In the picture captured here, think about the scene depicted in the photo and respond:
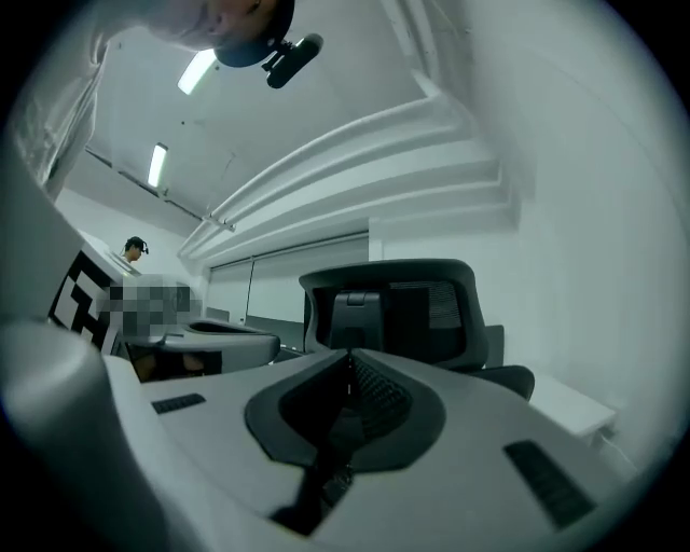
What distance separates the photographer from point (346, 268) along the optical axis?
0.798 feet

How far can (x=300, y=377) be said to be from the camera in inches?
2.72

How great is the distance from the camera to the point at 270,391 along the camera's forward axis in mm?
56
